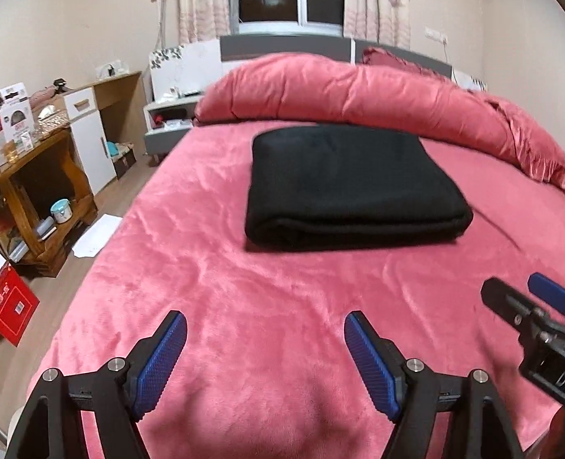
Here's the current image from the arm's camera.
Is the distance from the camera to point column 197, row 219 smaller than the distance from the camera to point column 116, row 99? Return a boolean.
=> True
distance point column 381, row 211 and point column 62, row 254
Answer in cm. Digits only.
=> 128.1
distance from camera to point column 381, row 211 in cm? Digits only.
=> 25.2
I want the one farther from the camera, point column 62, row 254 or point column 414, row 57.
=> point column 414, row 57
